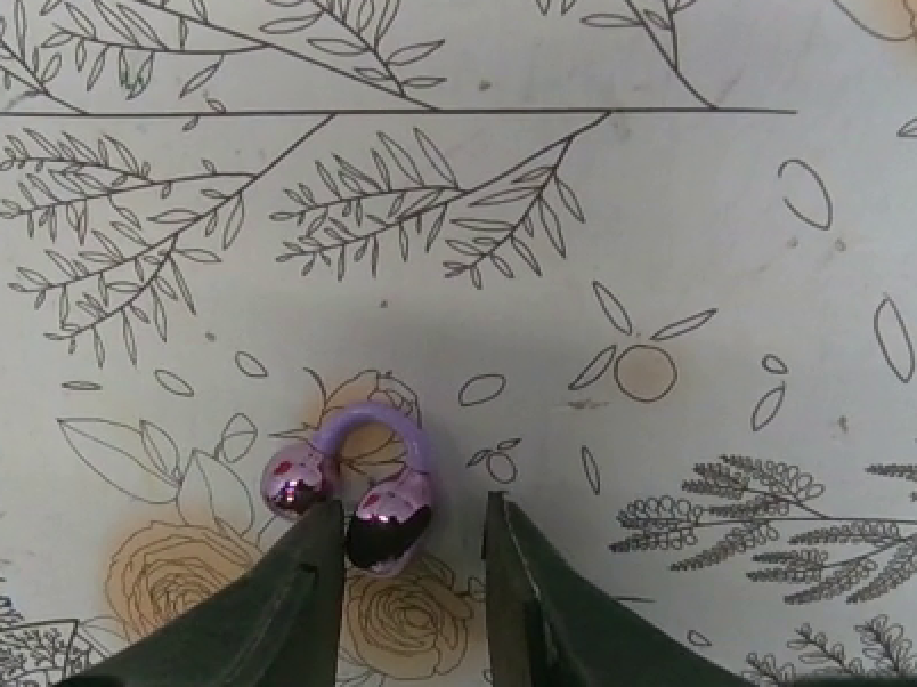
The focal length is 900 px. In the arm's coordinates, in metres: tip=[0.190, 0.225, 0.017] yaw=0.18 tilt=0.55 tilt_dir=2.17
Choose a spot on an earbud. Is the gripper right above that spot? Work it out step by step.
Earbud: pixel (388, 523)
Spot straight below the gripper: (414, 524)
Error right in the image ≈ -0.003 m
Error up in the image ≈ 0.002 m
Image right, in the arm's axes = (cos(yaw), sin(yaw)) = (cos(0.18), sin(0.18)) = (0.984, 0.179)
Image up, in the arm's axes = (-sin(yaw), cos(yaw)) = (-0.179, 0.984)
Move = error right × image right + error up × image up = -0.003 × (0.984, 0.179) + 0.002 × (-0.179, 0.984) = (-0.003, 0.001) m
New position = tip + move = (0.190, 0.225) + (-0.003, 0.001) = (0.187, 0.226) m
Length of the move = √((-0.003)² + 0.001²) = 0.003 m
Lined up (within 0.02 m)? 0.003 < 0.02, so yes
